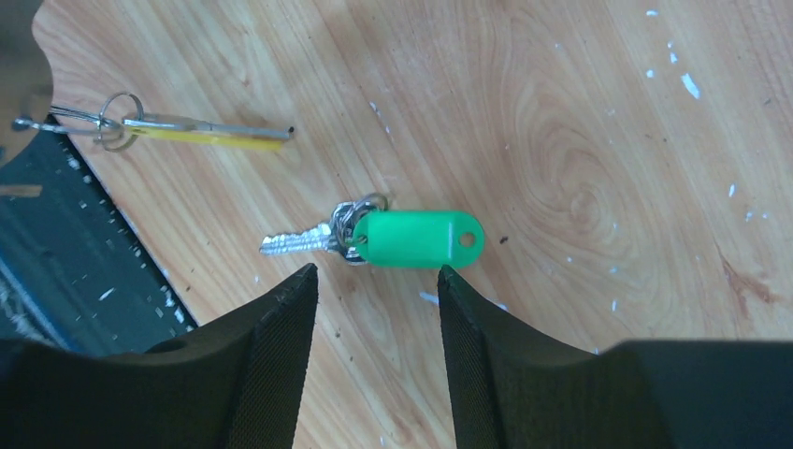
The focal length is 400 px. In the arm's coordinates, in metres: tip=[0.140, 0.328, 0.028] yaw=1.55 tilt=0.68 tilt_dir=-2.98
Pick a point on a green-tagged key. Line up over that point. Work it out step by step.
Green-tagged key: pixel (403, 238)
Going straight down, the gripper lands at: (380, 269)
Error right in the image: about 0.010 m
Error up in the image: about 0.012 m
Image right, in the arm's axes = (cos(yaw), sin(yaw)) = (cos(1.55), sin(1.55)) = (0.021, 1.000)
Image up, in the arm's axes = (-sin(yaw), cos(yaw)) = (-1.000, 0.021)
Move = error right * image right + error up * image up = 0.010 * (0.021, 1.000) + 0.012 * (-1.000, 0.021) = (-0.012, 0.010) m
New position = tip + move = (0.140, 0.328) + (-0.012, 0.010) = (0.128, 0.338) m
Length of the move = sqrt((-0.012)^2 + 0.010^2) = 0.016 m
Lined up to begin with (within 0.02 m)? 0.016 < 0.02, so yes
